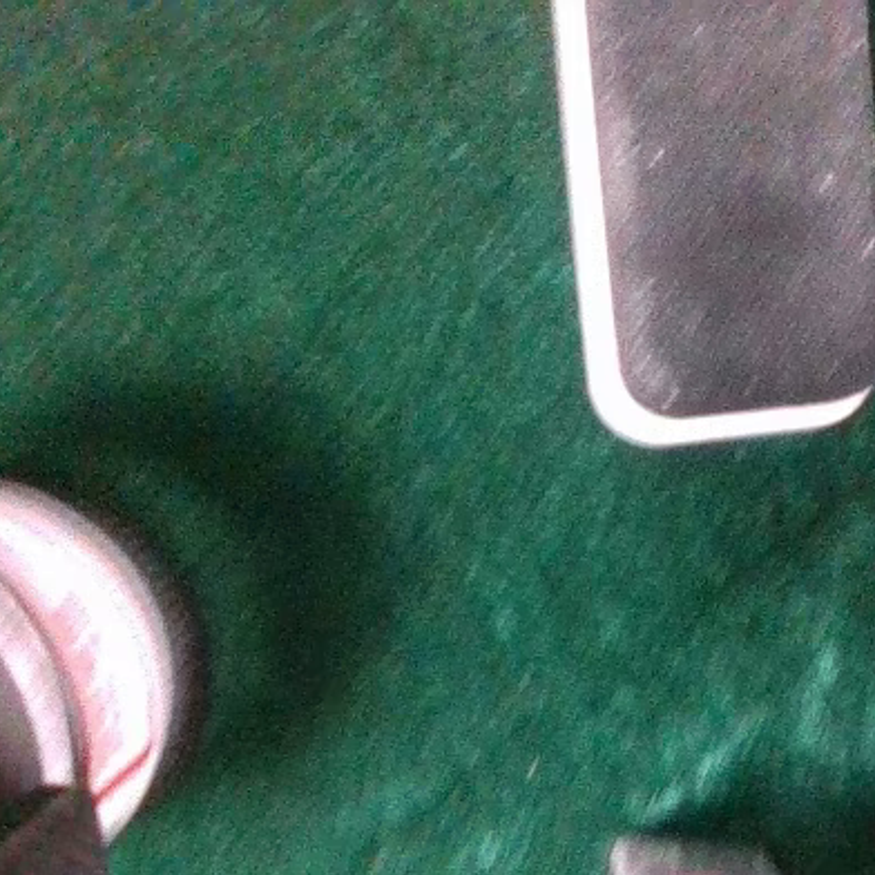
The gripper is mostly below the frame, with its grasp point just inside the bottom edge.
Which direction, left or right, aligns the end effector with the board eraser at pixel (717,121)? right
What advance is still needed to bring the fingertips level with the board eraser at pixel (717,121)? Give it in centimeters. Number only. 17
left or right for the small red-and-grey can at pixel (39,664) left
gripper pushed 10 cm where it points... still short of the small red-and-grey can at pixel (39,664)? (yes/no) No
